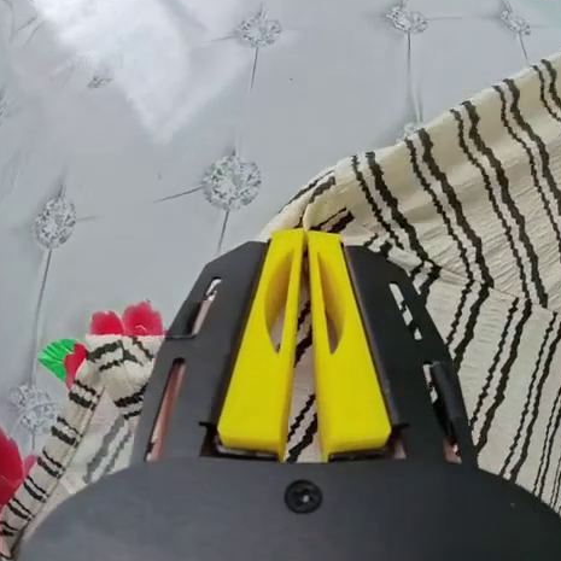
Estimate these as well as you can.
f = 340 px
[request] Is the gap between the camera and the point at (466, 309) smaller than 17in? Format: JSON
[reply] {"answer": true}
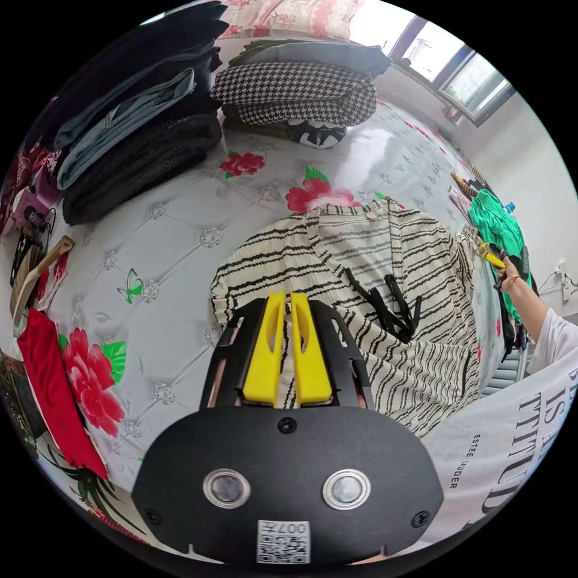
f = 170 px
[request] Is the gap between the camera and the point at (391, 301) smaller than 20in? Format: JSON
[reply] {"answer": true}
